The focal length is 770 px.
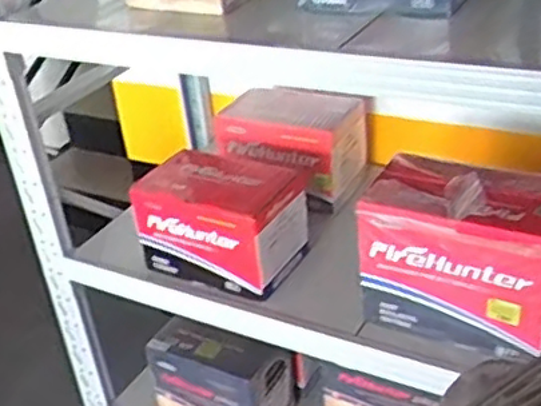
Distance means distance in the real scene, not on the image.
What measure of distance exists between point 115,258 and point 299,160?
1.423 ft

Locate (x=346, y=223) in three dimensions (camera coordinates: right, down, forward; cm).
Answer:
(15.6, 4.2, 157.2)

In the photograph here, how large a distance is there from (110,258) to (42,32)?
1.530 ft

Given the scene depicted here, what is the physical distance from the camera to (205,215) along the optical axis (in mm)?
1379

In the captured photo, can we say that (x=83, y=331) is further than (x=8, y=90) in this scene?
Yes

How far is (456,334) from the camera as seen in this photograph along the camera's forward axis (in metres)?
1.241

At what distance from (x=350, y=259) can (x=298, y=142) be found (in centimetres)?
27.1

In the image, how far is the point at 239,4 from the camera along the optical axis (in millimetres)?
1262

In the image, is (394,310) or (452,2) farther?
(394,310)

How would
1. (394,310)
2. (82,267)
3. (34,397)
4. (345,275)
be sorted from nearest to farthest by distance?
(394,310) → (345,275) → (82,267) → (34,397)

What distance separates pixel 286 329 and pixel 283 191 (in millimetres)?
283

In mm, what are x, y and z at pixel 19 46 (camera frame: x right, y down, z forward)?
(-445, -278, 1352)

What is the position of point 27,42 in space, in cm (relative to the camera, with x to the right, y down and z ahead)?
(-43.0, -28.5, 135.2)

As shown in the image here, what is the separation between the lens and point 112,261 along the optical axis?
154.5cm

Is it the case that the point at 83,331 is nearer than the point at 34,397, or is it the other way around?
the point at 83,331

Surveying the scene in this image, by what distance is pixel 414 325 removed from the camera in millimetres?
1277

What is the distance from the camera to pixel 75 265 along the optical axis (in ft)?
5.213

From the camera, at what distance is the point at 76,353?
1.741 metres

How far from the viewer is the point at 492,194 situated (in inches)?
47.07

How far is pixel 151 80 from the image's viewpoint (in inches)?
74.25

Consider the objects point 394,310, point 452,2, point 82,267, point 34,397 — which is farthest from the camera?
point 34,397

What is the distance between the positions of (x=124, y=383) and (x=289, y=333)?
1.718 ft

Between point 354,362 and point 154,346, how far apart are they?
47.9 cm
